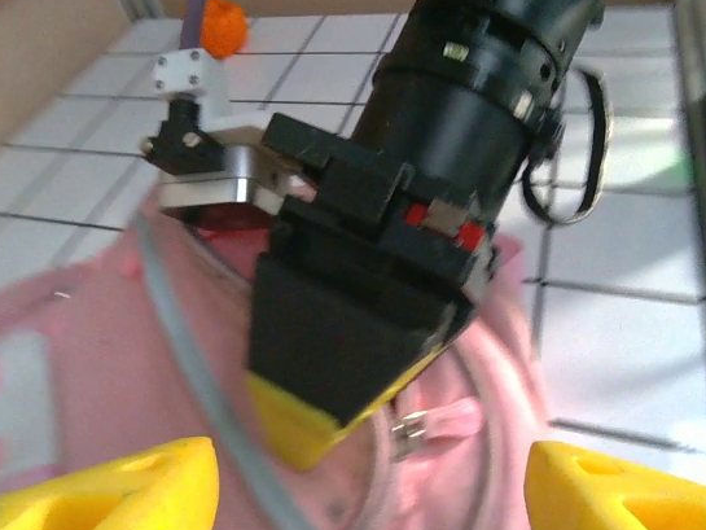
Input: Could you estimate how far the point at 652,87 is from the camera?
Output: 46.3 centimeters
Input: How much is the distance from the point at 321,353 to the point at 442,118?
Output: 7.7 centimeters
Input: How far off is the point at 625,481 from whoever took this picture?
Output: 7.3 centimeters
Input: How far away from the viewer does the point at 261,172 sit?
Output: 19.3 centimeters
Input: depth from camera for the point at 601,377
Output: 29.7 centimeters
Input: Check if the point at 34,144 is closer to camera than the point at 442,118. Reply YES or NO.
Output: NO
